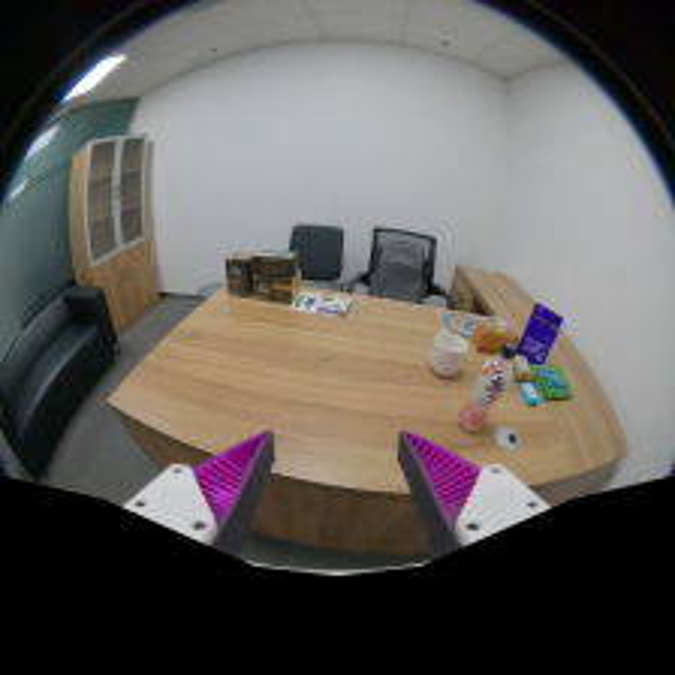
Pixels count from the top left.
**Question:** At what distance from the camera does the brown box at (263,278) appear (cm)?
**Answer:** 86.8 cm

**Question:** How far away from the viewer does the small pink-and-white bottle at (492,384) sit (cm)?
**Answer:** 42.0 cm

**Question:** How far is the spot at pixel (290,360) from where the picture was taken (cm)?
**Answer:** 65.8 cm

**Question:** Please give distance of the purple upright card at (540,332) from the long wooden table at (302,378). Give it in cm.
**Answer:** 76.0 cm

